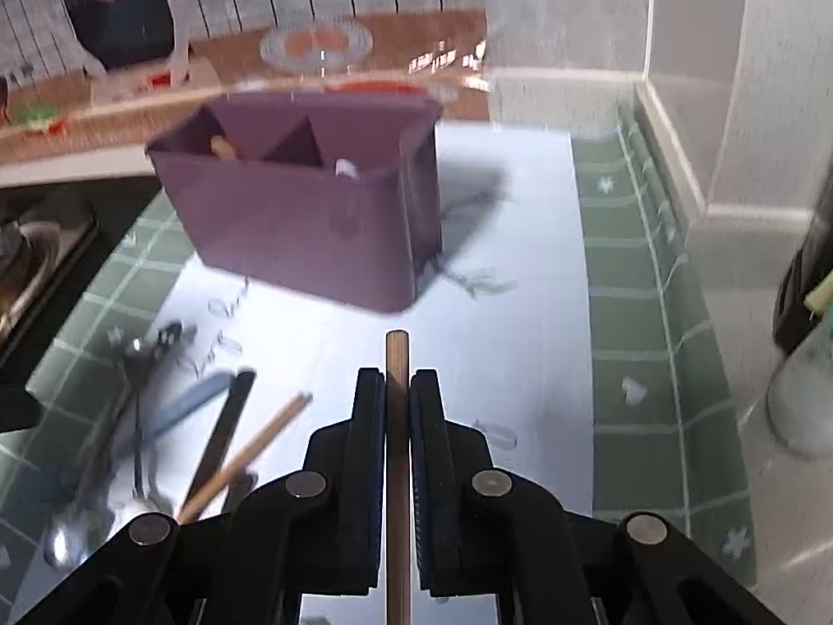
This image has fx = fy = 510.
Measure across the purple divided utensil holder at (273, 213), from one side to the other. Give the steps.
Physical span ≈ 13.4 cm
Edges: (293, 93), (293, 289)
Span in pixels = 289 - 93 = 196 px
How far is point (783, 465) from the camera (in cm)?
19.4
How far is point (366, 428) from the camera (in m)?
0.094
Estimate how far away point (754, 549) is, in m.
0.152
